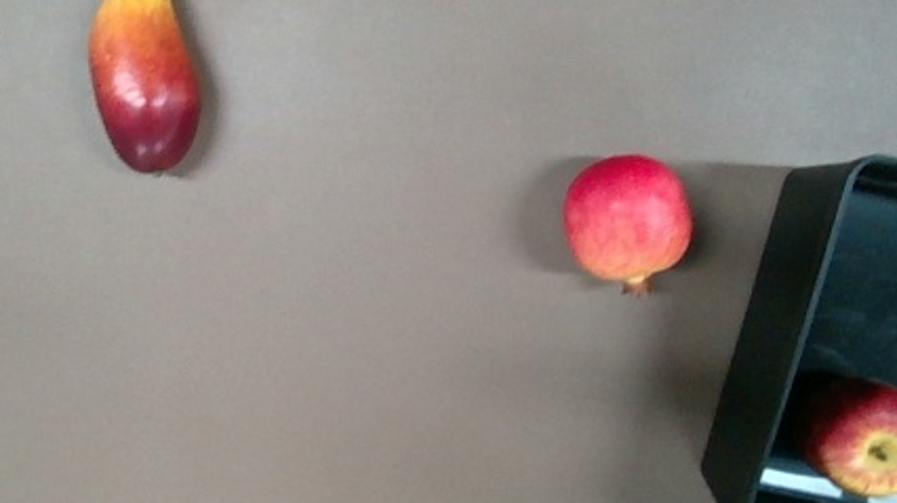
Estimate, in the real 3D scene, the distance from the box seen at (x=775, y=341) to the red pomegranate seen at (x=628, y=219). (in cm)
11.6 cm

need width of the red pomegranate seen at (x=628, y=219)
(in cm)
7.6 cm

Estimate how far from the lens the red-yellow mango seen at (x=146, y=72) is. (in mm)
507 mm

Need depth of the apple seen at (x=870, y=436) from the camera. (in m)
0.492 m

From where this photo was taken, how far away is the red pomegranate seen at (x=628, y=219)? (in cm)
47.9 cm

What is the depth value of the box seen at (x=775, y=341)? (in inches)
19.1 in

